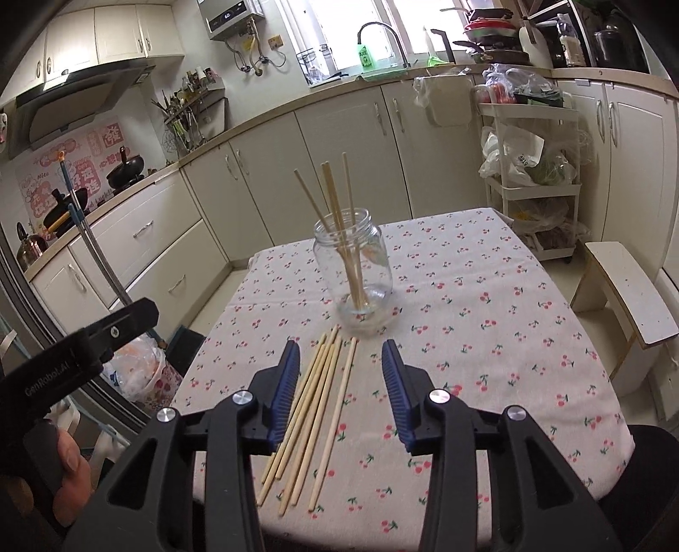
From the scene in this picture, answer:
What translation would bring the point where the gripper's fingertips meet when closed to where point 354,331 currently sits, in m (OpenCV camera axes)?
(0.014, 0.021, 0.185)

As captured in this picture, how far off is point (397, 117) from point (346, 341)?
3.011ft

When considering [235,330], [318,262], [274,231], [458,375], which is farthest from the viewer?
[274,231]

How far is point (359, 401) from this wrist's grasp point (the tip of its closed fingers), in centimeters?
13.0

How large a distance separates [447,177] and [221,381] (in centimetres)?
104.5

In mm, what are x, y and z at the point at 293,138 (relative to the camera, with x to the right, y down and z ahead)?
(-211, -633, 994)

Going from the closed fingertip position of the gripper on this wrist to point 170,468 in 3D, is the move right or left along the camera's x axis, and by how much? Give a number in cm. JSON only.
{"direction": "left", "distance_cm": 4.7}

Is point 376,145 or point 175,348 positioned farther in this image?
point 376,145

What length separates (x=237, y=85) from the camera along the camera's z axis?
1.27 metres

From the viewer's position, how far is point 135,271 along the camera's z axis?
92.5 centimetres

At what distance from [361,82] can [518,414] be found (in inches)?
42.86

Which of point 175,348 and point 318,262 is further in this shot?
point 175,348

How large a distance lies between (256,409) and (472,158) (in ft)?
3.59

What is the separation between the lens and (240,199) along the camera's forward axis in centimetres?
124.7

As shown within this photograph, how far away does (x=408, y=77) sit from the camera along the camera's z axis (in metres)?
0.72

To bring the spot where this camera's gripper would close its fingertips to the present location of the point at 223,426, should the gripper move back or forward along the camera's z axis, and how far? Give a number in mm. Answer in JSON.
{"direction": "back", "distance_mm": 67}

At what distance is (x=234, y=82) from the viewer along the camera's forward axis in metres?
1.25

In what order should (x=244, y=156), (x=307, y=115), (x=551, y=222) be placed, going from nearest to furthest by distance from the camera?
1. (x=551, y=222)
2. (x=307, y=115)
3. (x=244, y=156)

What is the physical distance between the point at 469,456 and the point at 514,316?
0.838 feet

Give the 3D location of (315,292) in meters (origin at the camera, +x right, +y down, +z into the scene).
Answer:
(-0.041, 0.012, 0.400)

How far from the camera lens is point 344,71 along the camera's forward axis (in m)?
1.20

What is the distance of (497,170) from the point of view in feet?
2.27

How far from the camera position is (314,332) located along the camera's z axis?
33.2 centimetres

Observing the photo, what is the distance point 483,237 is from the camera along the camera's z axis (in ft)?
1.24

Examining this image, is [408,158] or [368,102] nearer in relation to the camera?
[368,102]

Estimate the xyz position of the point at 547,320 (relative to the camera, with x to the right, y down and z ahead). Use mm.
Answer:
(227, 39, 221)

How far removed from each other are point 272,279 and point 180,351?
66.3 centimetres
